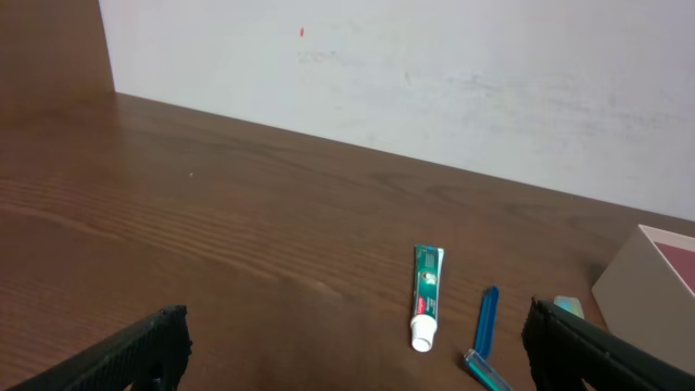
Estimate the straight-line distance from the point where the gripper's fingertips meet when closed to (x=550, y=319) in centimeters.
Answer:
5.0

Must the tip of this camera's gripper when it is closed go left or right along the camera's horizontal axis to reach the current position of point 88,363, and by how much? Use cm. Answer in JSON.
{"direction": "left", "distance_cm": 4.7}

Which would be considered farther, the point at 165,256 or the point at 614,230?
the point at 614,230

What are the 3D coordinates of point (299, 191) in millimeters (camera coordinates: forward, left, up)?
(468, 69, 6)

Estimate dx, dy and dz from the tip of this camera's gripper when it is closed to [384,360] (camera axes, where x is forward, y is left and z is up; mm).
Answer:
(182, -28, -95)

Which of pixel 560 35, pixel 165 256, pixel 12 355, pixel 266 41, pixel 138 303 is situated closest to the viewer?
pixel 12 355

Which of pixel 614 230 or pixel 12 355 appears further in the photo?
pixel 614 230

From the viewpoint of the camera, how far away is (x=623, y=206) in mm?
587

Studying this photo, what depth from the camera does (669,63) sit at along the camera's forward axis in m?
0.48

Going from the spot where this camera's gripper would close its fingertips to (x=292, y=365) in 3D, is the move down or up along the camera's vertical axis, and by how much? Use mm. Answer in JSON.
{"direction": "down", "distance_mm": 92}

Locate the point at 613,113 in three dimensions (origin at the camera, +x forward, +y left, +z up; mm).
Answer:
(525, -394, 125)

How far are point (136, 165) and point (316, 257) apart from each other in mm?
284

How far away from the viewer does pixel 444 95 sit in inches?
21.97

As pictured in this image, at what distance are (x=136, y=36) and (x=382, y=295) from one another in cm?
61.5

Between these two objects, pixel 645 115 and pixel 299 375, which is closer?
pixel 299 375

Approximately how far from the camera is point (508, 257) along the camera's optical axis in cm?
41.8

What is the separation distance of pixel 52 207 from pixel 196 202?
13.9 cm

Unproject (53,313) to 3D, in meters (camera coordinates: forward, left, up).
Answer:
(0.267, 0.228, -0.089)

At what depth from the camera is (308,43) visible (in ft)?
1.83

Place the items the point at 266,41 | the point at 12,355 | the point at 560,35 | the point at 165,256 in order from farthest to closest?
the point at 266,41, the point at 560,35, the point at 165,256, the point at 12,355

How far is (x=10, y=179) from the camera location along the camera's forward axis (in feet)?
1.30

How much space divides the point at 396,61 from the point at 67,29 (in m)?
0.53

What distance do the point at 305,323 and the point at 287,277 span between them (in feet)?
0.18

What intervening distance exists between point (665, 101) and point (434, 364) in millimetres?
523

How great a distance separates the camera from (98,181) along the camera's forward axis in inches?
16.43

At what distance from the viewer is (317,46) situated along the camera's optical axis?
1.832ft

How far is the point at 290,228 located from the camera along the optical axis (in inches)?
15.73
